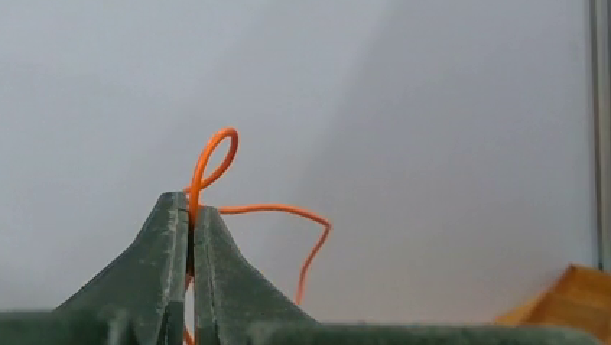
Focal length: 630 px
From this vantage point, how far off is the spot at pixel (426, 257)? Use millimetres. 979
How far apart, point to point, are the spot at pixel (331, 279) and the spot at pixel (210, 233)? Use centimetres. 79.1
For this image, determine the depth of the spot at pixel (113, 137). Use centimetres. 66.8
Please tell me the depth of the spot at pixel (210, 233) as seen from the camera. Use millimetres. 119
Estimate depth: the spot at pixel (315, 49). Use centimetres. 77.0
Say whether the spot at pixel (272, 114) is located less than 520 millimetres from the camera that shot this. No
